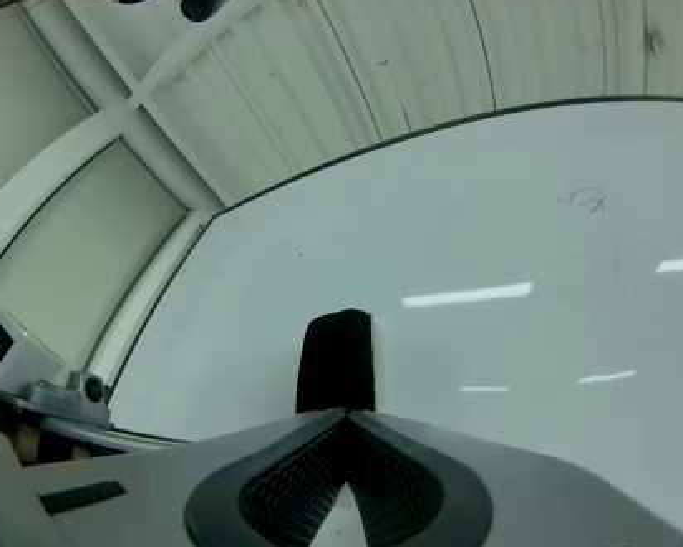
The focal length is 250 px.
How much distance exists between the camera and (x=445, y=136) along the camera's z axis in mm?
358

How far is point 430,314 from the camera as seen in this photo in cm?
18.3

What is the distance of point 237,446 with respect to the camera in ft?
0.22

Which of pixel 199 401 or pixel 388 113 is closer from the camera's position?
pixel 199 401

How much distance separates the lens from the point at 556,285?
146mm

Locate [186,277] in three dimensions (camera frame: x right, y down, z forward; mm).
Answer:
(-331, 7, 489)

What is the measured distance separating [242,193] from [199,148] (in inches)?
19.50

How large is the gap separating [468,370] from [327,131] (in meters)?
1.67

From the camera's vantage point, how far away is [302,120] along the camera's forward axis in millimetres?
1463

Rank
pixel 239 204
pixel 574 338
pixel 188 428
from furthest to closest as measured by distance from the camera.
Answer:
pixel 239 204
pixel 188 428
pixel 574 338

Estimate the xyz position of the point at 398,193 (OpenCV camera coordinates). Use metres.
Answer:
(0.072, -0.103, 0.308)

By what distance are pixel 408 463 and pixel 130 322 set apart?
2.12 metres

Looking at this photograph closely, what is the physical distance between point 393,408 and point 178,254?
2159 millimetres

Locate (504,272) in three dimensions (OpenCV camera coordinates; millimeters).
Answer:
(127, -2, 174)

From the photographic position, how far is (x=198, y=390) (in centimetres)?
24.9

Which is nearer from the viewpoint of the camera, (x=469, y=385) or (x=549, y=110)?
(x=469, y=385)

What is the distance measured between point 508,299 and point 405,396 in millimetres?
101

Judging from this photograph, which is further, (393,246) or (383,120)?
(383,120)

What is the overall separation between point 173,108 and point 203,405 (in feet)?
7.06

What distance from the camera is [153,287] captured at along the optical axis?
1.65 m

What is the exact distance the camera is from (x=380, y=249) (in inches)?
10.06

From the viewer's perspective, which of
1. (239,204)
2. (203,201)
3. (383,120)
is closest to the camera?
(239,204)

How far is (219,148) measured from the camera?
66.59 inches
